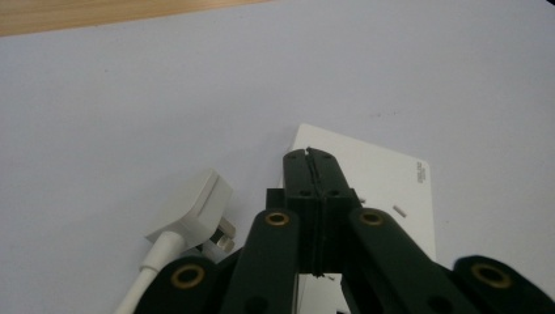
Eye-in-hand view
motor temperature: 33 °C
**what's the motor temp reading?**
The motor temperature is 33 °C.

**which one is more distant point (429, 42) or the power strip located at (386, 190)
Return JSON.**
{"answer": "point (429, 42)"}

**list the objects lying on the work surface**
A white plug with a white cable, and a flat white slotted block that looks like a power strip.

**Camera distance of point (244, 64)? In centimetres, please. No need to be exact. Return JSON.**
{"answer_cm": 23}

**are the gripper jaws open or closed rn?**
The gripper jaws look closed, with the tips together.

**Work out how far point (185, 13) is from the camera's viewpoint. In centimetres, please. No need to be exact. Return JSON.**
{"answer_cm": 26}

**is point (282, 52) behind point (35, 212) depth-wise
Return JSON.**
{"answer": true}

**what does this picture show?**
A black gripper is above a pale surface, in front of a flat white slotted block, with a white plug and cable lying to the left.

